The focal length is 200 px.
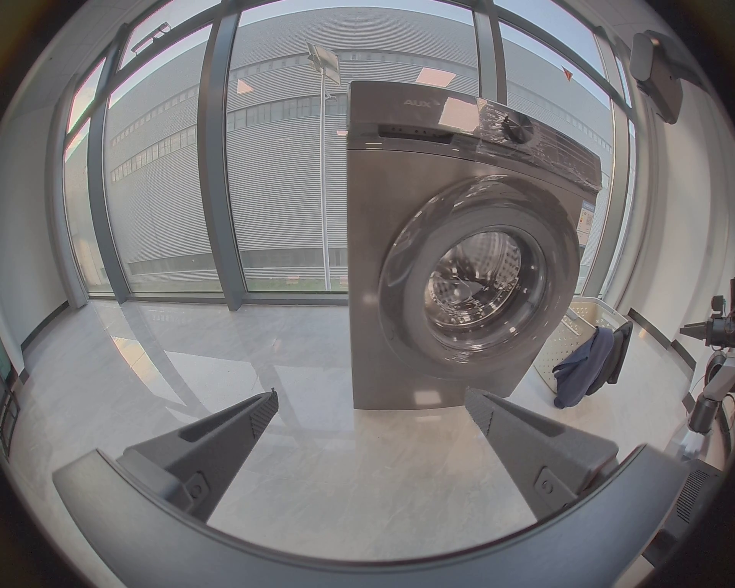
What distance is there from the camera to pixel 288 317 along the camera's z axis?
3.604ft

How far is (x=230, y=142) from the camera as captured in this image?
2.645 feet

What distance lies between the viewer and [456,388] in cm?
55.2

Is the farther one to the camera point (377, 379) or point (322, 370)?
point (322, 370)

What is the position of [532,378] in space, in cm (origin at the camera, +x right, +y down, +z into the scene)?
(74.3, 38.0, 69.1)

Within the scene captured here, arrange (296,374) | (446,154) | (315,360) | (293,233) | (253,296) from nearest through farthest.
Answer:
(446,154)
(296,374)
(315,360)
(293,233)
(253,296)

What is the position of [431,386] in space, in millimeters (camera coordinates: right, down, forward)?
(189, 273, 541)

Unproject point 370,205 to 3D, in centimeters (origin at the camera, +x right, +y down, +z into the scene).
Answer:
(0.5, -14.8, 31.7)

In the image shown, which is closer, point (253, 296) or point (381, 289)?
point (381, 289)

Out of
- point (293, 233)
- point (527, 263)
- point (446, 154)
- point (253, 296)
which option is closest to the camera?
point (446, 154)

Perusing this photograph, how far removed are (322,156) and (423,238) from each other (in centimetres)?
89.1

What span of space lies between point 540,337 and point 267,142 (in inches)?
55.69

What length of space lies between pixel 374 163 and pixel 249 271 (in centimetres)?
119.3

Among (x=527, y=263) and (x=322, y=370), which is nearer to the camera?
(x=527, y=263)

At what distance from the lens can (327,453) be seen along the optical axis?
1.583 feet

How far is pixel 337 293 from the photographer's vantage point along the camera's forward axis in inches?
49.26

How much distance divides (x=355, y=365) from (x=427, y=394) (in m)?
0.257

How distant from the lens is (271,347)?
877mm

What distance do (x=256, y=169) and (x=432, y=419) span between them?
1414mm

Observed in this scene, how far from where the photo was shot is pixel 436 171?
28.4 cm

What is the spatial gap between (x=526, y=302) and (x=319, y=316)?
97.1cm

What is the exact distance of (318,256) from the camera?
1.149 meters

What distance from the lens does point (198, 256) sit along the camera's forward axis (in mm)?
1069
